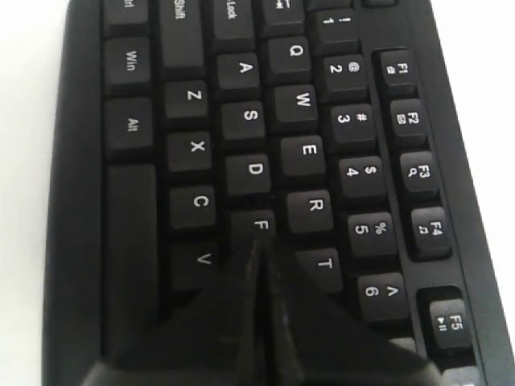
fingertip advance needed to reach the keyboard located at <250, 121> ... 1.3 inches
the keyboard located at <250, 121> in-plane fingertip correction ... Left by 0.1 inches; up by 1.7 inches
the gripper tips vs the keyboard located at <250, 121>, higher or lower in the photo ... Lower
